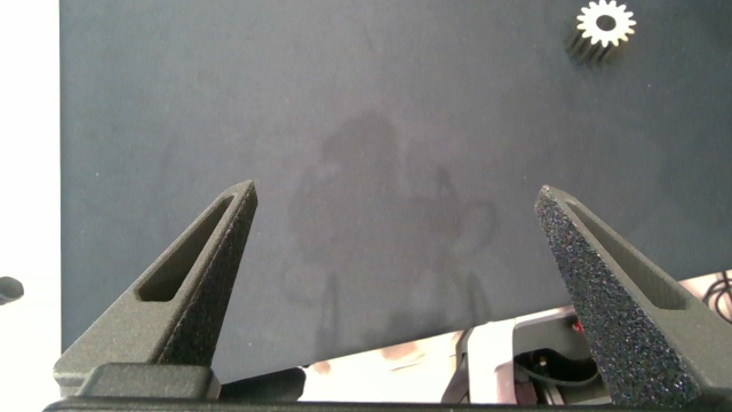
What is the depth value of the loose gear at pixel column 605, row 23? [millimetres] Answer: 284
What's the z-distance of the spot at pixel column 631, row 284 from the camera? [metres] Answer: 0.082
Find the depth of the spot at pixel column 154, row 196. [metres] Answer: 0.312
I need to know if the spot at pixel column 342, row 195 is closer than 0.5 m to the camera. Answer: Yes
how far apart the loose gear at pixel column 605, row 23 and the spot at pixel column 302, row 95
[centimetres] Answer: 24.7
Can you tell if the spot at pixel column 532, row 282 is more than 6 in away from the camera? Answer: Yes
